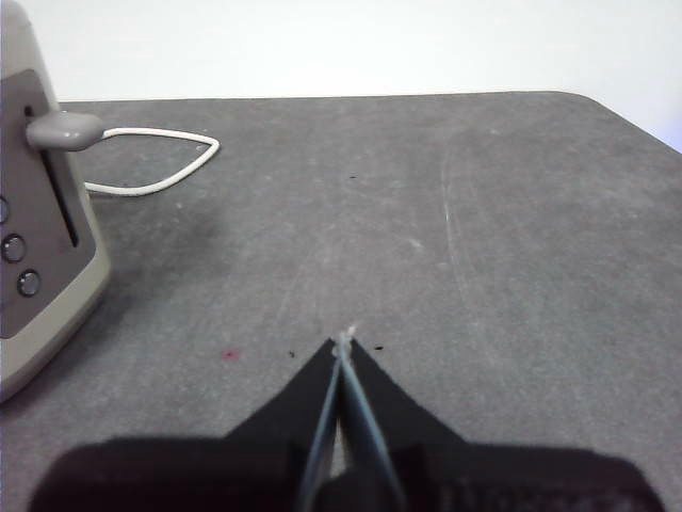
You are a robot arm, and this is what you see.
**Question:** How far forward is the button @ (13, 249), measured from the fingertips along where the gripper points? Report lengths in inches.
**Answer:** About 3.8in

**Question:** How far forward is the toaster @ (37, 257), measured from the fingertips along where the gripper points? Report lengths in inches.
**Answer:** About 4.4in

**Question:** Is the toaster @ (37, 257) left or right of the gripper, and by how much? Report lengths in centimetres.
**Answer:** Left: 15.6cm

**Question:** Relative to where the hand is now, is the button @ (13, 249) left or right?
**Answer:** Left

